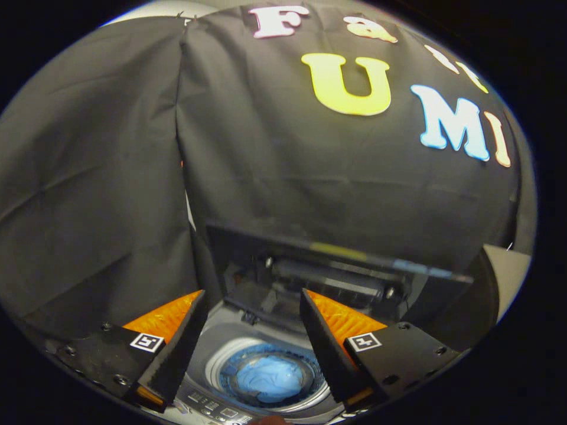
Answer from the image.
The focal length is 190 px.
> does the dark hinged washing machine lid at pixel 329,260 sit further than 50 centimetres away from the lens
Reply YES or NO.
NO
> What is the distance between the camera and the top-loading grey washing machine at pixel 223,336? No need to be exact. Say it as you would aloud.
Twenty-nine centimetres
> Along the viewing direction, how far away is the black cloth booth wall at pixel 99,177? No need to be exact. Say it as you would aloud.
Thirty-four centimetres
